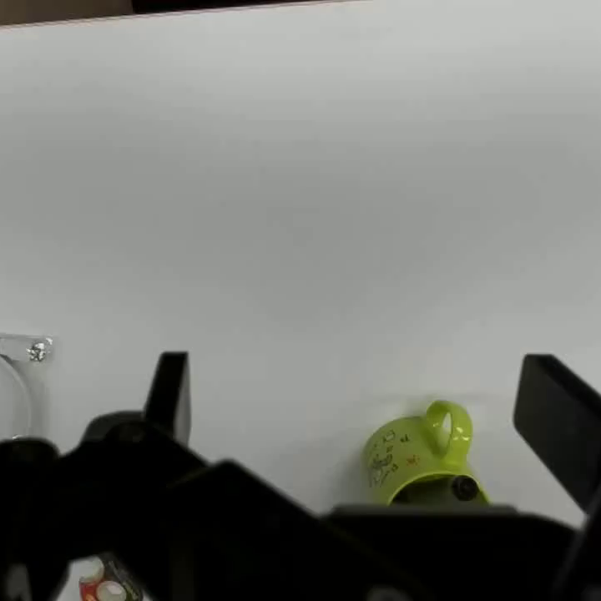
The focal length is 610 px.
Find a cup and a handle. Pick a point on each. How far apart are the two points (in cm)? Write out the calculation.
Cup: pixel (419, 472), depth ≈ 46.3 cm
Handle: pixel (441, 410), depth ≈ 50.2 cm
Difference in the image plane ≈ 5.0 cm
Depth difference = 50.2 - 46.3 = 3.9 cm
Distance = √(difference in the image plane² + depth difference²) = √(5.0² + 3.9²) = 6.3 cm
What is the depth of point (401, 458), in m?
0.49
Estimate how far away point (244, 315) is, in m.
0.53
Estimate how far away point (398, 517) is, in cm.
9.6
